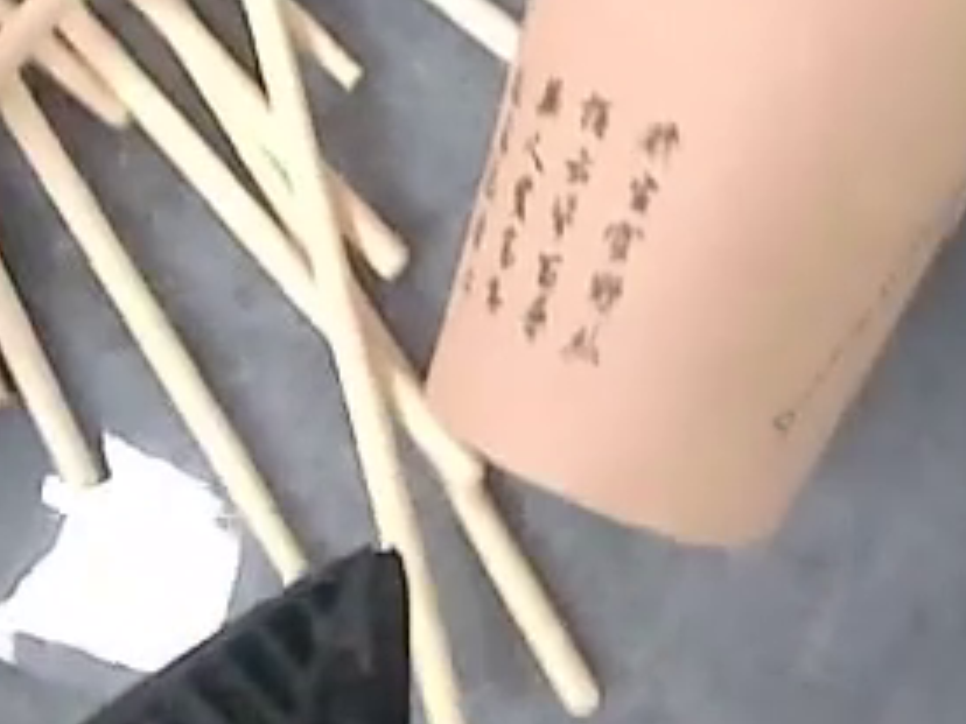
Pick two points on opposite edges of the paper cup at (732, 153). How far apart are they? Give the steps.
Actual size ≈ 5.8 cm
Endpoints: (511, 80), (953, 227)
Size in the image = √((953 − 511)² + (227 − 80)²) = 466 px
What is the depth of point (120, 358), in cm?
25.6
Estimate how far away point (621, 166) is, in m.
0.187
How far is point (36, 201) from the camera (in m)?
0.256
